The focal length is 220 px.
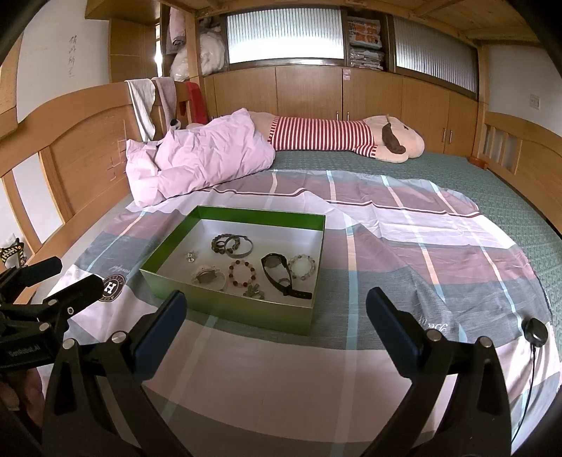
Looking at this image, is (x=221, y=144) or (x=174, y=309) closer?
(x=174, y=309)

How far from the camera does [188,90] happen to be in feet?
3.11

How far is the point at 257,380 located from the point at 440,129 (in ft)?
5.24

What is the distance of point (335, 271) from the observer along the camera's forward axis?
1.224 ft

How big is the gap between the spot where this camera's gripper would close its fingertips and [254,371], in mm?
184

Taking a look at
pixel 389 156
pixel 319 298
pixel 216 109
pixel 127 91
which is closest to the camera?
pixel 319 298

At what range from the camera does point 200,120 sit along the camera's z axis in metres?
1.11

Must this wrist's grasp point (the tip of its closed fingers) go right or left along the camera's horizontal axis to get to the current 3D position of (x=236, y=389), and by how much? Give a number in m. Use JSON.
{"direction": "left", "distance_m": 0.053}

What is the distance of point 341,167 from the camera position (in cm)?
81.1

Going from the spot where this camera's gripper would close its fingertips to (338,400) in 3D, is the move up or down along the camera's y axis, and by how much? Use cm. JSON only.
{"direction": "down", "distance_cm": 17.0}

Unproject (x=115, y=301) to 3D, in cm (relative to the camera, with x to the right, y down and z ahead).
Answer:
(-31.8, 14.2, 31.6)

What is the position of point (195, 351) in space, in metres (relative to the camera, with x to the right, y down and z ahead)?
(-0.116, 0.174, 0.255)

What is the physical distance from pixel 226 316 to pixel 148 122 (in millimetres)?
818

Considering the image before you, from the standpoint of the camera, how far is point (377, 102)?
102.0cm

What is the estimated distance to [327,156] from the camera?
36.77 inches

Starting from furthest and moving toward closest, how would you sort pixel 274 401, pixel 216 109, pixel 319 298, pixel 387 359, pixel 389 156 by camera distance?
pixel 216 109, pixel 389 156, pixel 319 298, pixel 387 359, pixel 274 401

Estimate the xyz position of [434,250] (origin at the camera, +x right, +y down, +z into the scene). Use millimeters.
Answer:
(347, 49, 385)

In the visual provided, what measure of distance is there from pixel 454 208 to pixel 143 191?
99.6cm

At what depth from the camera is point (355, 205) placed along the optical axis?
0.56 metres

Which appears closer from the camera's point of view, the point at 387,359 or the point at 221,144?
the point at 387,359

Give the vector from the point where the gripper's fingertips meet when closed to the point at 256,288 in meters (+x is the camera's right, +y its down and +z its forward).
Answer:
(-0.037, 0.062, 0.220)

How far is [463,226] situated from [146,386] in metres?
0.78

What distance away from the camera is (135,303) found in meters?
0.32

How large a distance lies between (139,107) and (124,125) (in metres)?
0.10

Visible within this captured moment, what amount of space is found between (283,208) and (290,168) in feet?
1.01

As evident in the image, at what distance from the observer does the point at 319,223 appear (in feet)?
1.32

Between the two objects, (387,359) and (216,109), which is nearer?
(387,359)
